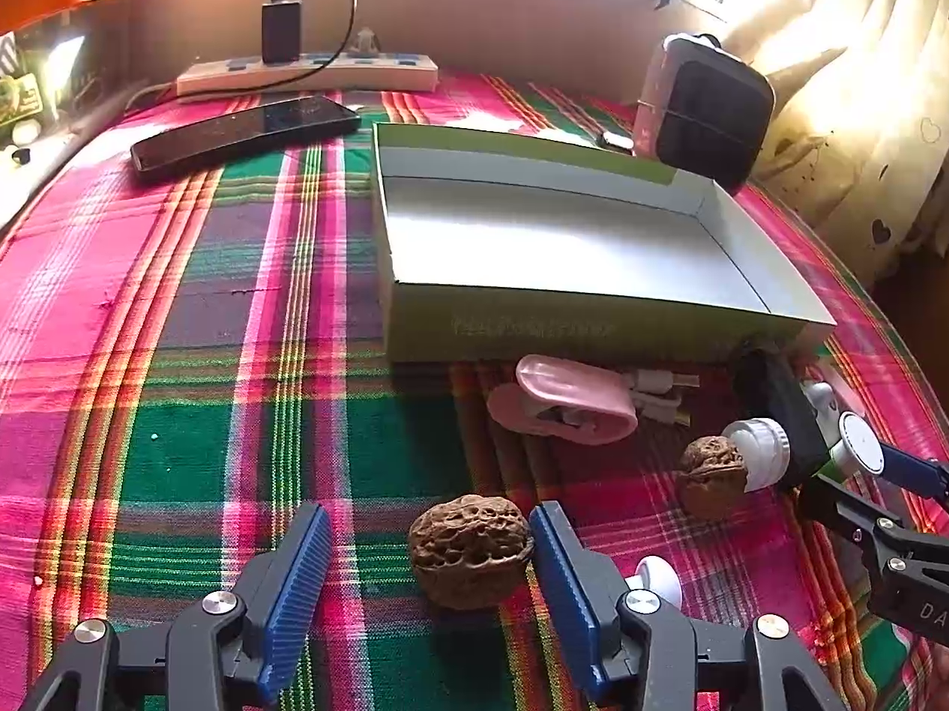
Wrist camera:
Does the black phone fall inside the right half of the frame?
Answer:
no
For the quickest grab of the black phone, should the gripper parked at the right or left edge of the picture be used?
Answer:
left
